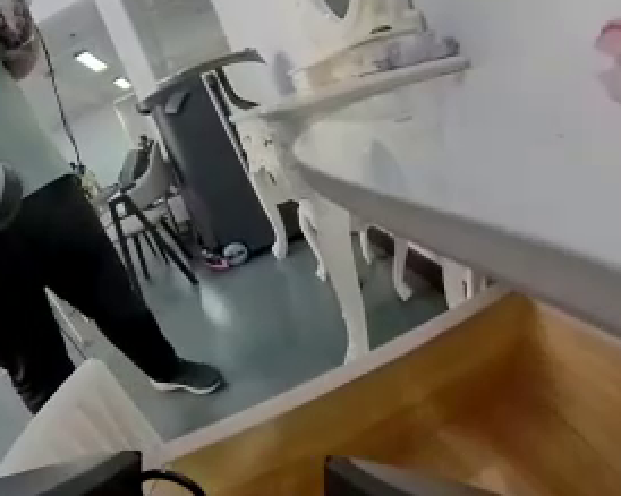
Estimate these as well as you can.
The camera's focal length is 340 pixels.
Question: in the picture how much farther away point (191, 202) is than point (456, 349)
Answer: 1.58 m.

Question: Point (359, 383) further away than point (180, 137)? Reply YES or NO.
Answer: NO.

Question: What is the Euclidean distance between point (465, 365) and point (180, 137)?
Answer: 1.71 m.

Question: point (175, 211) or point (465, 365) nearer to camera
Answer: Point (465, 365).

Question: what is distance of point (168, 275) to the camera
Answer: 2.00 m.

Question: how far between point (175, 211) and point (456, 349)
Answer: 2.12 m.

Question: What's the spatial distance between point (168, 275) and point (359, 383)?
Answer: 2.03 m.

